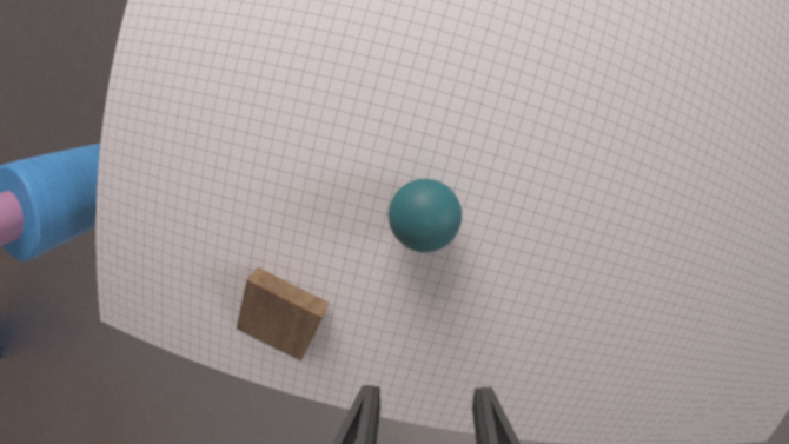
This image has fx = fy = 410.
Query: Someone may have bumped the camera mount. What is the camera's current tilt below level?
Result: Approx. 74 degrees
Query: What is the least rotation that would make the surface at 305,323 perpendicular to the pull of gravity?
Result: Approx. 21 degrees
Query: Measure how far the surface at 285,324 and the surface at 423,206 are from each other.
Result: Approx. 132 millimeters
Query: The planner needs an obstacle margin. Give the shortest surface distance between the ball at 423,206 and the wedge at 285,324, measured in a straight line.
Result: Approx. 72 millimeters
